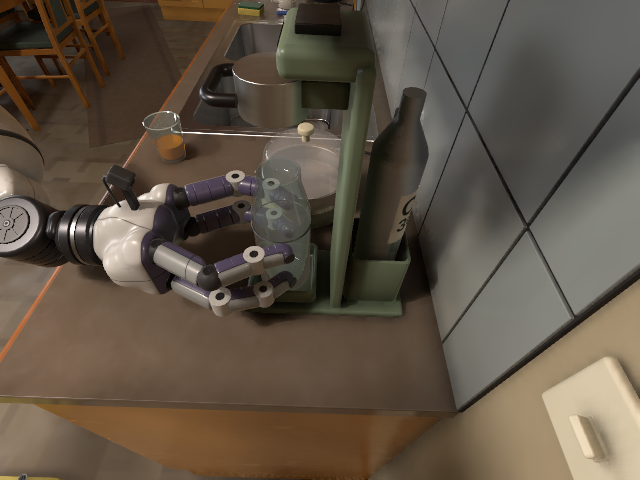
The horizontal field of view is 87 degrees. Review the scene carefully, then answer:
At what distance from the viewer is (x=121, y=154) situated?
2191 millimetres

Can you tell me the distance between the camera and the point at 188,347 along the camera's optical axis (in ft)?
1.554

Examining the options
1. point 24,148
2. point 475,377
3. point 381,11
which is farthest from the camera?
point 381,11

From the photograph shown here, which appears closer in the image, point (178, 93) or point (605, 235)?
point (605, 235)

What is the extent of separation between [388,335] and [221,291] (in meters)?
0.246

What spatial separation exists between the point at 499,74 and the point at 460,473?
47.7cm

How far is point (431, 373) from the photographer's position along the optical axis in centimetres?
46.2

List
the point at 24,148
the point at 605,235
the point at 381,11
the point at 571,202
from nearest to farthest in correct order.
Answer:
the point at 605,235, the point at 571,202, the point at 24,148, the point at 381,11

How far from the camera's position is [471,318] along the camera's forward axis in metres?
0.400

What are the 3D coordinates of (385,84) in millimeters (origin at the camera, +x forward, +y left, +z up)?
(1002, -194, 460)

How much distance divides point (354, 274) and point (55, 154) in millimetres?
2506

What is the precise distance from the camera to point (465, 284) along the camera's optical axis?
16.51 inches

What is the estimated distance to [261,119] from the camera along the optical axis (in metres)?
0.299

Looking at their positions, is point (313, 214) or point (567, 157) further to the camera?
point (313, 214)

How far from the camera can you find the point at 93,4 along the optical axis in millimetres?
2722

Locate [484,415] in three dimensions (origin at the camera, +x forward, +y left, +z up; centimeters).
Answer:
(37.7, -18.3, -19.5)

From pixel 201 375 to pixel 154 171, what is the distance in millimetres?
466

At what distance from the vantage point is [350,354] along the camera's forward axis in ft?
1.560

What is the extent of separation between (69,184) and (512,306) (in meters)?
2.377

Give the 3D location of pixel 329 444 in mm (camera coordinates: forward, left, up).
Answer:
(657, -18, -397)

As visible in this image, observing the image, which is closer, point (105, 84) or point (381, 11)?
point (381, 11)

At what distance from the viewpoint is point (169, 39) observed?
136.73 inches

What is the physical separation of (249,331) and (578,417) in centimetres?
38.5
